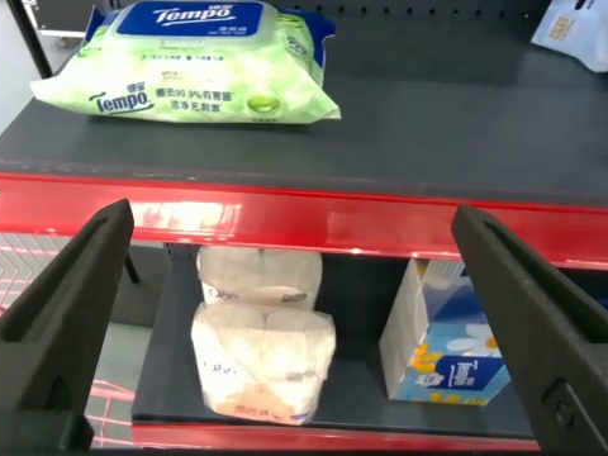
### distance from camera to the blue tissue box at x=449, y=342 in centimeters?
roughly 47.7 centimeters

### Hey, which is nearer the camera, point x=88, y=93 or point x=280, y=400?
point x=88, y=93

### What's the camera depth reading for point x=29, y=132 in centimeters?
roughly 27.1 centimeters

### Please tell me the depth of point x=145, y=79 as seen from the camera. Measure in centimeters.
roughly 25.7 centimeters

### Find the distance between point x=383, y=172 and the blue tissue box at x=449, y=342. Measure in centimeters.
roughly 29.3 centimeters

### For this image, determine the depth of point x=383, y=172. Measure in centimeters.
roughly 26.1 centimeters

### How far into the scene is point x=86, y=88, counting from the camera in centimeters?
roughly 25.8 centimeters

